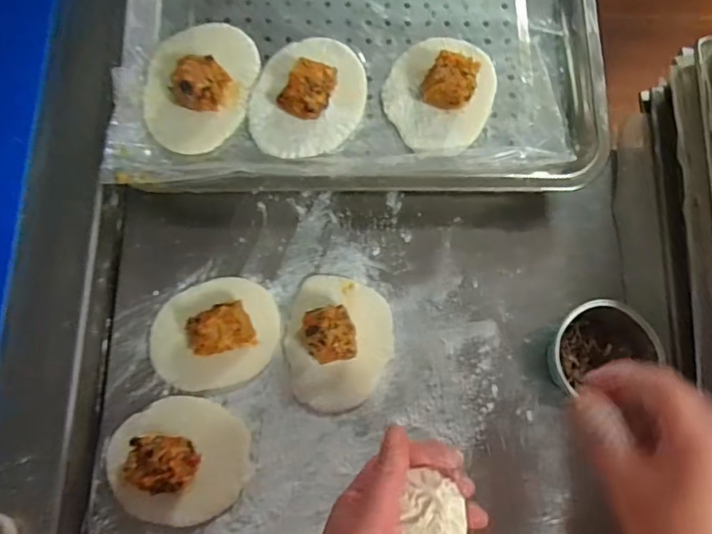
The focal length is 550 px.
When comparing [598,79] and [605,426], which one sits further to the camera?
[598,79]

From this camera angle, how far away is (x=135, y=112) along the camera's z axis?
1.451 feet

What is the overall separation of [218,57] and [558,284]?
0.339m

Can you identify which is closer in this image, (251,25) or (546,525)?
(546,525)

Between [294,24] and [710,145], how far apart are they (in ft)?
1.148

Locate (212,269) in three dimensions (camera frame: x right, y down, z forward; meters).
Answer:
(-0.119, 0.002, 0.458)

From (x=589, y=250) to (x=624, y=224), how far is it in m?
0.038

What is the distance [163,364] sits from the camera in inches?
16.94

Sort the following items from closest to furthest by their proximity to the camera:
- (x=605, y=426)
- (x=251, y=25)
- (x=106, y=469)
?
(x=605, y=426) → (x=106, y=469) → (x=251, y=25)

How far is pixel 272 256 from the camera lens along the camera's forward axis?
463 millimetres

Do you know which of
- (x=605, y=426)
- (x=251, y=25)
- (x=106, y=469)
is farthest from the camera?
(x=251, y=25)

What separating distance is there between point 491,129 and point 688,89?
0.160m

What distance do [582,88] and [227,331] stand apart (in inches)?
13.32

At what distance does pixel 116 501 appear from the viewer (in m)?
0.407

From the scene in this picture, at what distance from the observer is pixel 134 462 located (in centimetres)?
39.4

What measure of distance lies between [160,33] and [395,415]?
372mm

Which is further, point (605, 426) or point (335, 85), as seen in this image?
point (335, 85)

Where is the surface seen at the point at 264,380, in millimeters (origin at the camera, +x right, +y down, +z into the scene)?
(-72, 90, 437)

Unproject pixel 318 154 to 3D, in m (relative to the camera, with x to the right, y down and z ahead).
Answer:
(-0.030, -0.090, 0.444)

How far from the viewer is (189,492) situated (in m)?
0.404

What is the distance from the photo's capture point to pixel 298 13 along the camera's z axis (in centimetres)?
47.9

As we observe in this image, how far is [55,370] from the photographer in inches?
15.36

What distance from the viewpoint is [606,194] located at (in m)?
0.484
